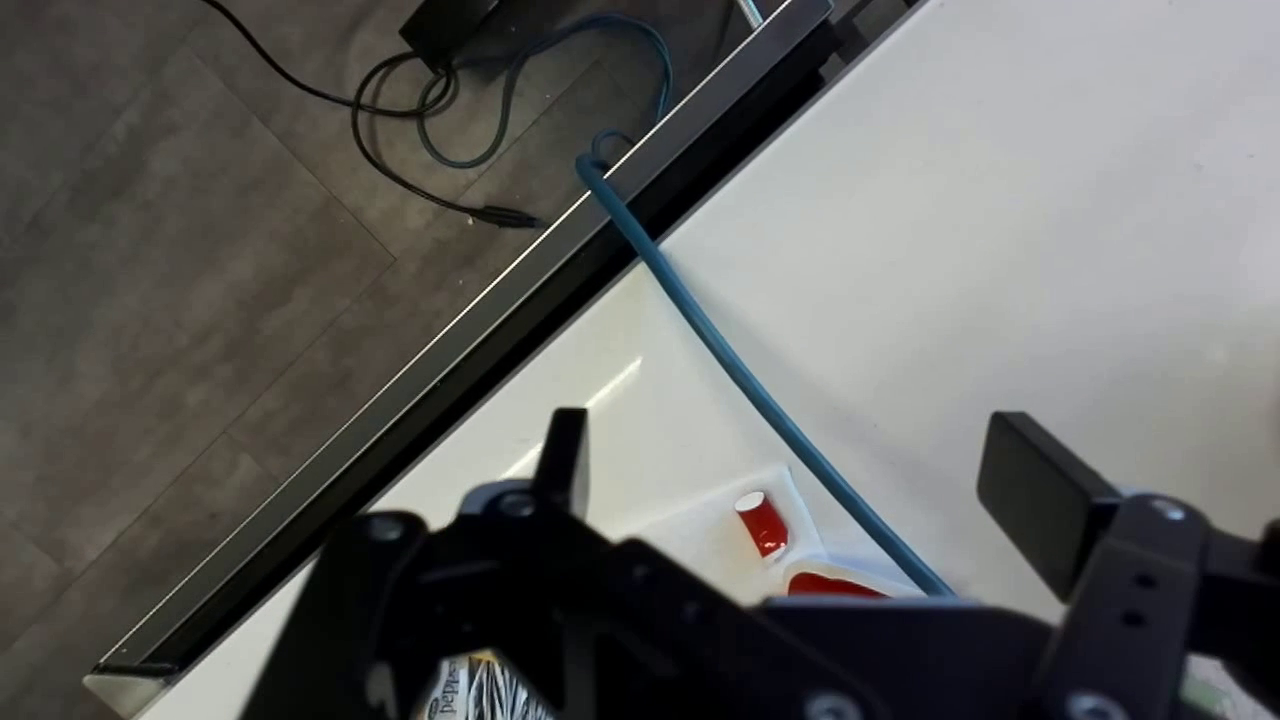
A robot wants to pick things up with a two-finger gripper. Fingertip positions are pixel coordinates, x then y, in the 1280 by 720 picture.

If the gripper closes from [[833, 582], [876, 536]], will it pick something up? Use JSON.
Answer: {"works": false, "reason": "finger_hits_object"}

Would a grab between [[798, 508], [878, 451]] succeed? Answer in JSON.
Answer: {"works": true}

